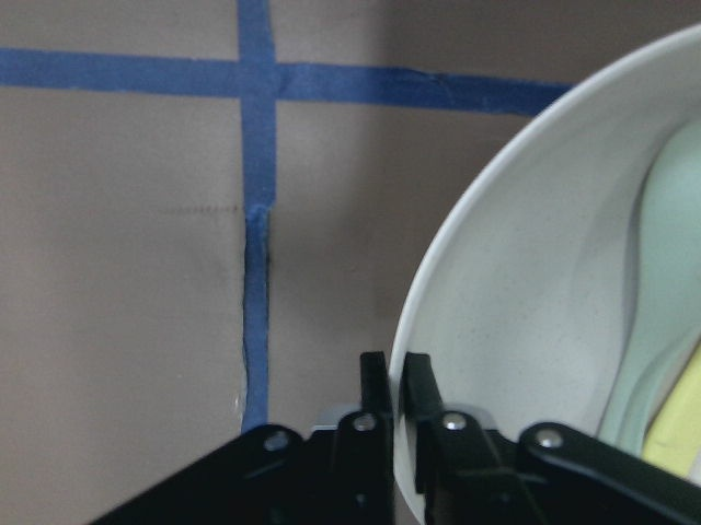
depth of the surface at 414,409 (cm) = 12.4
the surface at 341,32 distance from lens (cm) = 16.7
shallower of the surface at 271,432 and the surface at 159,468 = surface at 271,432
the surface at 427,231 distance from viewpoint (cm) = 19.8
camera depth of the surface at 447,60 (cm) = 17.6
lens-to-surface at 652,407 distance (cm) = 17.7
